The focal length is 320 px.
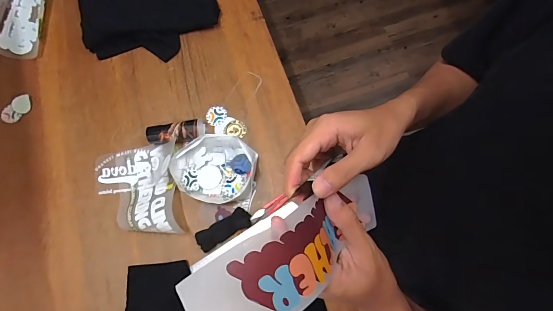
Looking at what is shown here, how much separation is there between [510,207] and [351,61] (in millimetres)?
1473

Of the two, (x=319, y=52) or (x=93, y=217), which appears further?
(x=319, y=52)

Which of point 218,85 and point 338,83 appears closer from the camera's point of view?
point 218,85

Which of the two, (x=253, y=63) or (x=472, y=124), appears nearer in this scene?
(x=472, y=124)

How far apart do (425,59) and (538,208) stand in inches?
59.22

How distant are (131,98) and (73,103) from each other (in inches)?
6.39

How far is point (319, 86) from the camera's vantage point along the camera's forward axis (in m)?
1.711

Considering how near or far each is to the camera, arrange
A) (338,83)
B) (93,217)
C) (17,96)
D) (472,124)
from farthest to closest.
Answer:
(338,83) → (17,96) → (93,217) → (472,124)

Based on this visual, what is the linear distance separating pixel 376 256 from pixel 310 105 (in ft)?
4.818

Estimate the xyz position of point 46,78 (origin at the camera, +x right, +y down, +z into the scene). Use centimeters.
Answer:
(-64.3, -21.6, 91.7)

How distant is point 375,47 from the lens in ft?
5.771

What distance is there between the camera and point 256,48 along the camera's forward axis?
90.2 cm

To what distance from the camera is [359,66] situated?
5.689ft

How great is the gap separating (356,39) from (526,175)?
1528mm

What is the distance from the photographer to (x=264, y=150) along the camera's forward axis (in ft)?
2.661

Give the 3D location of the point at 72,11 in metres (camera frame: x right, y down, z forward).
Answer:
(-0.607, -0.432, 0.966)

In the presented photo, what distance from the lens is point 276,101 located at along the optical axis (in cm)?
85.2

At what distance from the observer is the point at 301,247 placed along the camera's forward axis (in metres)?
0.223

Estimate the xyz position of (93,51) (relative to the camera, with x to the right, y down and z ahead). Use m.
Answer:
(-0.513, -0.292, 0.909)

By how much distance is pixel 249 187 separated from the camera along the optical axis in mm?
785

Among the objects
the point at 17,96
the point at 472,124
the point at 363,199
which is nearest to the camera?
the point at 363,199

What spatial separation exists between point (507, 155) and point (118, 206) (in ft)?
2.629

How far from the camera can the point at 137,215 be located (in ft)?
2.461
